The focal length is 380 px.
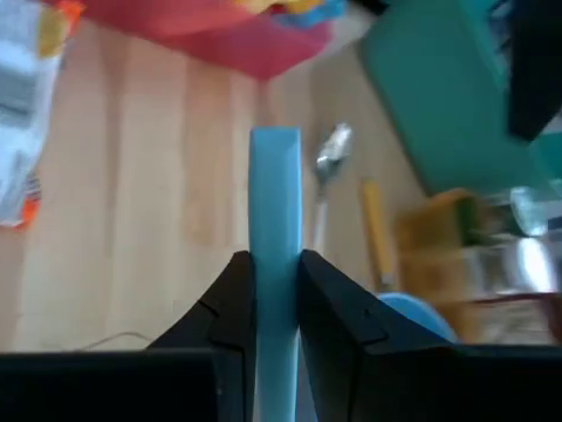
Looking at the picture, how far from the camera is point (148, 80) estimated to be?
26.9cm

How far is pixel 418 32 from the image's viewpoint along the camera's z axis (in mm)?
389

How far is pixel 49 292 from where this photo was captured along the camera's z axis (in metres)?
0.196

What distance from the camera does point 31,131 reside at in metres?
0.168

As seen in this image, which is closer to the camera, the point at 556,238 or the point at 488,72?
the point at 488,72

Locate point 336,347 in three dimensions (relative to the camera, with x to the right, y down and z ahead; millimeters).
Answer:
(11, 27, 77)

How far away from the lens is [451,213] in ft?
1.174

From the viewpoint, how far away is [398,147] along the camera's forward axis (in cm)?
44.7

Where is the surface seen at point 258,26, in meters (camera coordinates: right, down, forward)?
(-0.017, -0.132, 0.272)

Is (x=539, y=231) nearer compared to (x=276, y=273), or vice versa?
(x=276, y=273)

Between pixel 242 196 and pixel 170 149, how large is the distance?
65 millimetres

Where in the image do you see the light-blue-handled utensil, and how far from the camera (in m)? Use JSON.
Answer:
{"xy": [275, 199], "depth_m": 0.100}

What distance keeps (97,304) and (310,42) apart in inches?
9.32

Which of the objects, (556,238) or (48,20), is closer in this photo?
(48,20)

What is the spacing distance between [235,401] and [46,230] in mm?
200

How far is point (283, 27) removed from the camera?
0.902 feet

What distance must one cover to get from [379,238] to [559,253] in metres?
3.117

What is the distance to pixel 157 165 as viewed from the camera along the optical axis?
0.255 m
